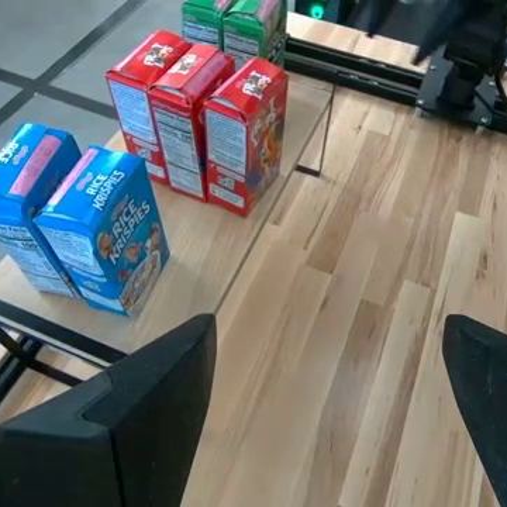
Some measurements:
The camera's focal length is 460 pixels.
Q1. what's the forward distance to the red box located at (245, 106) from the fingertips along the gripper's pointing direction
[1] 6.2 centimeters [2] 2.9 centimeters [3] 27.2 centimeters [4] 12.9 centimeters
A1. 3

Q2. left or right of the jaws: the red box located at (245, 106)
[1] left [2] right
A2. 1

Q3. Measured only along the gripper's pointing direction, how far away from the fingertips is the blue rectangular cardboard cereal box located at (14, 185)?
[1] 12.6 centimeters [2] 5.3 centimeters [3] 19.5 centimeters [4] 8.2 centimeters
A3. 3

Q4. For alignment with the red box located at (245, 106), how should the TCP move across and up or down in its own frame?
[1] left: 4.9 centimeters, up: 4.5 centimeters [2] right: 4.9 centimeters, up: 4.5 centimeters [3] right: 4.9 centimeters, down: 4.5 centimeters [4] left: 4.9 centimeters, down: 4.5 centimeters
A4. 1

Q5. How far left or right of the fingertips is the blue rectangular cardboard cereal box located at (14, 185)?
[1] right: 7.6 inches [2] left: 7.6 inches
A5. 2

